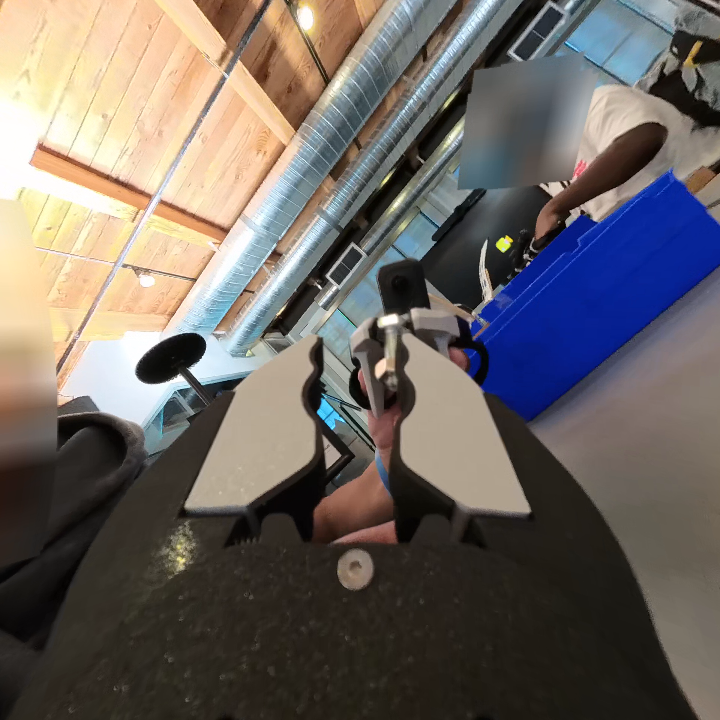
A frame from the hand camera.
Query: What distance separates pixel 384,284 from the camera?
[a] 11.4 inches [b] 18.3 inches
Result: a
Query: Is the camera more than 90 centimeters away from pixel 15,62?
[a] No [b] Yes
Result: b
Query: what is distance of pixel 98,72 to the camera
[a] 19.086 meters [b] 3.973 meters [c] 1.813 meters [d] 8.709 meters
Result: c
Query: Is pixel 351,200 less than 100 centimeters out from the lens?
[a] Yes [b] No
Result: b
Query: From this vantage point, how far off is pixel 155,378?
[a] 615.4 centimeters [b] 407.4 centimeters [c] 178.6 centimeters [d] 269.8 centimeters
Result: c
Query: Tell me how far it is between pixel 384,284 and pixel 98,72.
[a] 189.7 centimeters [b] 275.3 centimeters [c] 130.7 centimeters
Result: b
